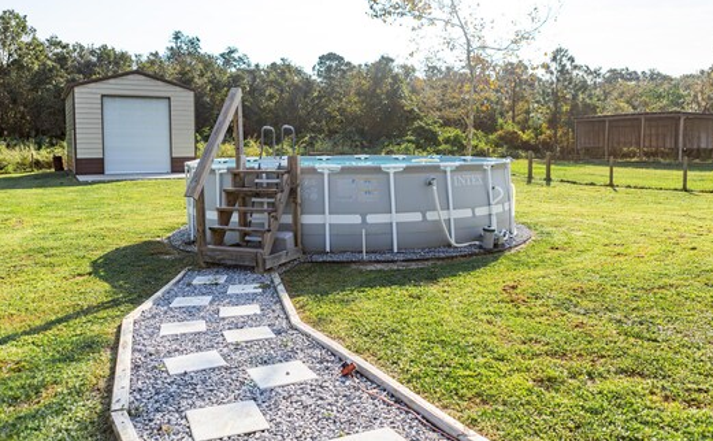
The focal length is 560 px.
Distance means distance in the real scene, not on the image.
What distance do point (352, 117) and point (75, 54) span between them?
17415 mm

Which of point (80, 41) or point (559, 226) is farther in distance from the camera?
point (80, 41)

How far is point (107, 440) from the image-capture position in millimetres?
2333

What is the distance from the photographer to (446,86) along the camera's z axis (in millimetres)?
19576

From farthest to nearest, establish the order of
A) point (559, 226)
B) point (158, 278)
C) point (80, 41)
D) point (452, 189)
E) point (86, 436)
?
1. point (80, 41)
2. point (559, 226)
3. point (452, 189)
4. point (158, 278)
5. point (86, 436)

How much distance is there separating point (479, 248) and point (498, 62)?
33.0 feet

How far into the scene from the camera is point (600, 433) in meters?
2.32

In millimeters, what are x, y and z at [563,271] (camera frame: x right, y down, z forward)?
(1929, 478, 5208)

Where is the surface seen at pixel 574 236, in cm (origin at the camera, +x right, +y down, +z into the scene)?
(277, 20, 709)

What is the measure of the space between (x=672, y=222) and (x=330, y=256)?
539cm

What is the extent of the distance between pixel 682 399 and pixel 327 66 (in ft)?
101

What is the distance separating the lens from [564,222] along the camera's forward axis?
8280 millimetres

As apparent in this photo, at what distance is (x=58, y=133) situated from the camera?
29637 mm

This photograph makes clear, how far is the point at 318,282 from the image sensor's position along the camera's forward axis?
16.5ft

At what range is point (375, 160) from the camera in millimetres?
10665

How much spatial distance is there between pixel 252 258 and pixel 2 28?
33.2 meters

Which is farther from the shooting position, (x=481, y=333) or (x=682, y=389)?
(x=481, y=333)

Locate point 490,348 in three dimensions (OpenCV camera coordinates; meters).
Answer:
(0.79, 0.75, 3.29)

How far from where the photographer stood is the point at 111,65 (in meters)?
31.9

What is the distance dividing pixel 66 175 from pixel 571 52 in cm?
2675

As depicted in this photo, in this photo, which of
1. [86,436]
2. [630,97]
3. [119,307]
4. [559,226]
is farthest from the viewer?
[630,97]

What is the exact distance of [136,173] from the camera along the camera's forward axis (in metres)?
17.6
